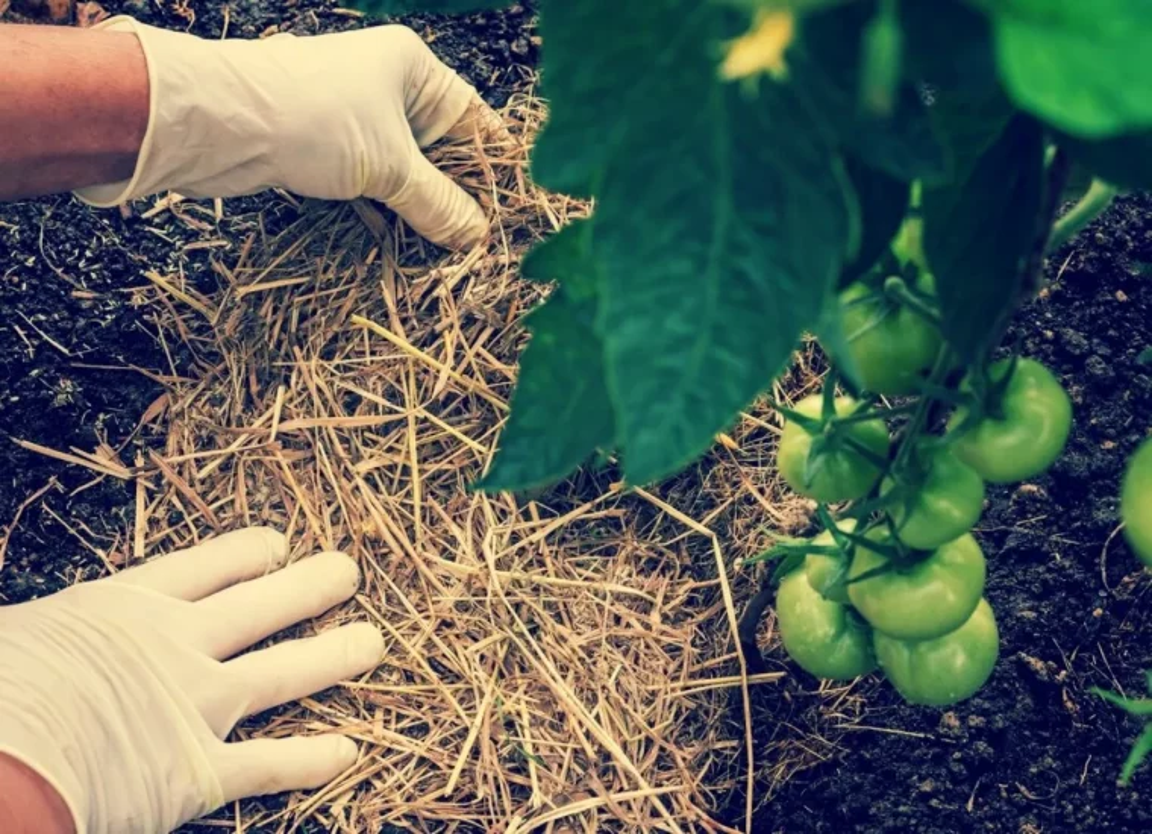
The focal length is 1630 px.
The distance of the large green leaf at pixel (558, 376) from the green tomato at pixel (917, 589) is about two hundred twenty-two millimetres.
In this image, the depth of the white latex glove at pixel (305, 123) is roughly nine hundred eighty millimetres.
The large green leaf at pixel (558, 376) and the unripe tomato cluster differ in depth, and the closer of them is the large green leaf.
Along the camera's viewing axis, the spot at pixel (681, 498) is nine hundred ninety-nine millimetres out.
